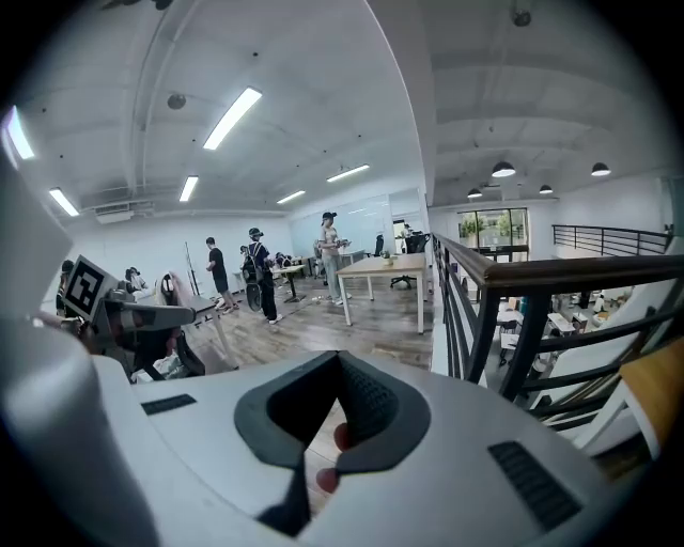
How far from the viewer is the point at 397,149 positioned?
12.672 ft

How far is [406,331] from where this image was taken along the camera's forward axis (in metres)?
1.729

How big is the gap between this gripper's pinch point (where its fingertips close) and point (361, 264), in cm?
215.3

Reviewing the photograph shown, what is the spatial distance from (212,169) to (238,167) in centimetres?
73.9

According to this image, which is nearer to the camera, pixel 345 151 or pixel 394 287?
pixel 394 287

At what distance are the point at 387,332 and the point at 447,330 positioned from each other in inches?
27.88

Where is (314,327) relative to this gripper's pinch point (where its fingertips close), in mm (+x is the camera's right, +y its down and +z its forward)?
(-373, 754, 2125)

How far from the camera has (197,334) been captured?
2272 millimetres

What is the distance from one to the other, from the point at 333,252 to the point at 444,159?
4.784 meters

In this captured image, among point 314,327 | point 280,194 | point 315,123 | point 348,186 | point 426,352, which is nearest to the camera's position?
point 426,352

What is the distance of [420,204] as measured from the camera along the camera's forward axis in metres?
4.177

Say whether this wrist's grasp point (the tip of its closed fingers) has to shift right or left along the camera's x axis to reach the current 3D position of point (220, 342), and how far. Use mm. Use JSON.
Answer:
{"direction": "left", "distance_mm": 1843}

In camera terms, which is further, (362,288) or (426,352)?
(362,288)

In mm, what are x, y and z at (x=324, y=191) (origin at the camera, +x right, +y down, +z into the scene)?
(-615, -2905, 5519)

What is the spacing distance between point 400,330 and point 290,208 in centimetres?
636.7

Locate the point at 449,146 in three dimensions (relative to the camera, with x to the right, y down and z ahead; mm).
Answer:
(2975, -3430, 3289)

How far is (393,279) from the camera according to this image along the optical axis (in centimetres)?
357.0

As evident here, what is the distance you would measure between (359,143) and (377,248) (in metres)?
2.915

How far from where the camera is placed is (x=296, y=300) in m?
3.501

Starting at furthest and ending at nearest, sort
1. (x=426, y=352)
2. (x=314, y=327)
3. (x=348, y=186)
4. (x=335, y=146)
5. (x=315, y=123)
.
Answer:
1. (x=348, y=186)
2. (x=335, y=146)
3. (x=315, y=123)
4. (x=314, y=327)
5. (x=426, y=352)

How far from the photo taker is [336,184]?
17.144ft

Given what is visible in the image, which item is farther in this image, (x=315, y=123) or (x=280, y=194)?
(x=280, y=194)

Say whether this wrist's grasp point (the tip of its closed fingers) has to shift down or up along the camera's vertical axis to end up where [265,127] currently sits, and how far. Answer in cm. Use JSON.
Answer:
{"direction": "up", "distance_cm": 300.6}

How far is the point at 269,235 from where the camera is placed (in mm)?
6112

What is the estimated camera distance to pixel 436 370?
1.027 m

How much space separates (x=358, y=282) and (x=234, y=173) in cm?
479.1

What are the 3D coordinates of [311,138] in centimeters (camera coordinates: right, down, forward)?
(-70.6, -317.1, 317.5)
